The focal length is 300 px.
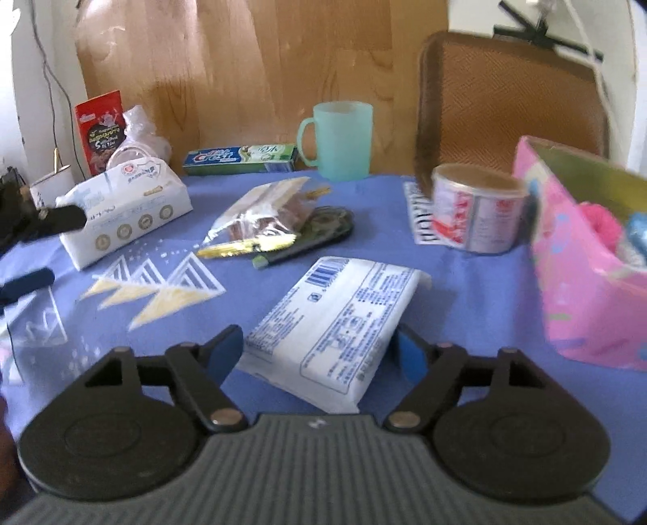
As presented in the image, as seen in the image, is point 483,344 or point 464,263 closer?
point 483,344

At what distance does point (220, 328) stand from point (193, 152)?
411mm

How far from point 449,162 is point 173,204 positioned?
1.229 ft

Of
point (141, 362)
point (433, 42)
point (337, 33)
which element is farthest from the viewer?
point (337, 33)

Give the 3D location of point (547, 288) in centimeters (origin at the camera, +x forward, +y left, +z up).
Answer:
(15.8, -15.6, -1.9)

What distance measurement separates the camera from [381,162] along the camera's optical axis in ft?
1.46

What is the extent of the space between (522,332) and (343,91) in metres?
0.42

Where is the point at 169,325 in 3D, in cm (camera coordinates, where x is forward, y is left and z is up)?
(17.7, 9.5, -4.3)

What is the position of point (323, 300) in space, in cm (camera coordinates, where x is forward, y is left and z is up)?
(14.5, -0.4, -1.9)

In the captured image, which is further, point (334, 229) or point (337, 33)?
point (337, 33)

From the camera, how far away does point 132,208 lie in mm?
262

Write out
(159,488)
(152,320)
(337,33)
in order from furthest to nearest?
(337,33) → (152,320) → (159,488)

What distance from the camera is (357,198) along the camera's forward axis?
32.7cm

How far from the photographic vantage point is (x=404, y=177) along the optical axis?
15.27 inches

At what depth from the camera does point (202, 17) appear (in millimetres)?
365

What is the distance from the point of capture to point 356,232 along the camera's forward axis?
25.7cm

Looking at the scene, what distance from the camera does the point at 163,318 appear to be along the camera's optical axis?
7.18 inches

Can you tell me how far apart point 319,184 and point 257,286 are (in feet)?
0.70

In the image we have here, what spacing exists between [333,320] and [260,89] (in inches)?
17.48

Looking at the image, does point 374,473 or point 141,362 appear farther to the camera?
point 141,362

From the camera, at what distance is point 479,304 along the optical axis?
6.54 inches

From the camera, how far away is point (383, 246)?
0.23 m

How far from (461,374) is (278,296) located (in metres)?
0.14
